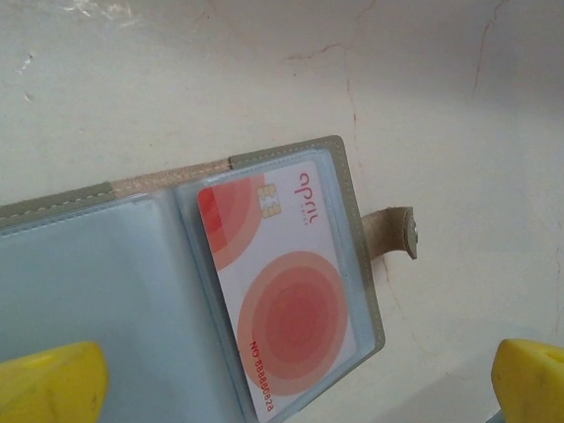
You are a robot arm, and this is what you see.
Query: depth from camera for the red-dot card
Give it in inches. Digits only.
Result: 5.5
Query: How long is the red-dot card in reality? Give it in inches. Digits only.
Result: 3.4
